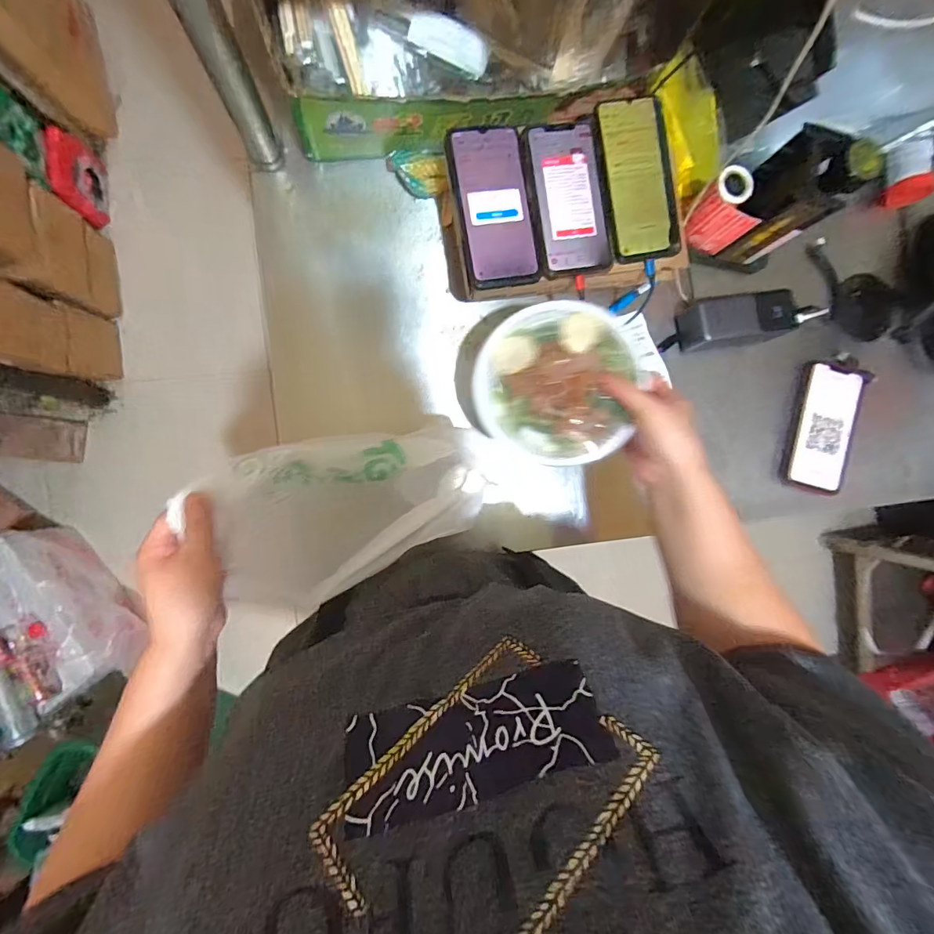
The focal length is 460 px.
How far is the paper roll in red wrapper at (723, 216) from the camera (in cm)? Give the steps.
Edges: (752, 176), (687, 246)
Real size across the view ~ 11.4 cm
Apparent size = sqrt((752 - 687)**2 + (246 - 176)**2) = 96 px
Distance from the camera = focal length * real size / apparent size = 460 * 11.4 / 96 = 54.6 cm
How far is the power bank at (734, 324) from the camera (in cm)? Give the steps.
Edges: (675, 326), (796, 313)
Real size across the view ~ 15.6 cm
Apparent size = sqrt((796 - 675)**2 + (326 - 313)**2) = 122 px
Distance from the camera = focal length * real size / apparent size = 460 * 15.6 / 122 = 58.8 cm
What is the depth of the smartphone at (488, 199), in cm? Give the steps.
Edges: (478, 128), (505, 287)
Real size across the view ~ 16.9 cm
Apparent size = sqrt((505 - 478)**2 + (287 - 128)**2) = 161 px
Distance from the camera = focal length * real size / apparent size = 460 * 16.9 / 161 = 48.3 cm
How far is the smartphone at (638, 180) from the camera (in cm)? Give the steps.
Edges: (627, 99), (651, 259)
Real size across the view ~ 17.5 cm
Apparent size = sqrt((651 - 627)**2 + (259 - 99)**2) = 162 px
Distance from the camera = focal length * real size / apparent size = 460 * 17.5 / 162 = 49.7 cm
